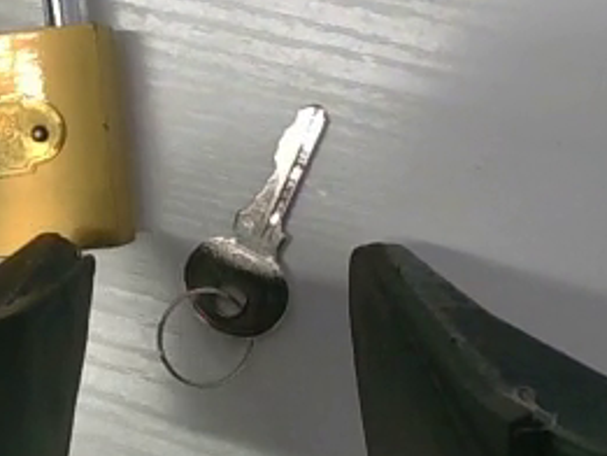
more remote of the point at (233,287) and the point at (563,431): point at (233,287)
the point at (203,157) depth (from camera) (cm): 16.6
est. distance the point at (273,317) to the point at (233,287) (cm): 0.9
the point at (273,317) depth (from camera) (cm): 16.6
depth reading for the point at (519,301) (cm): 16.0
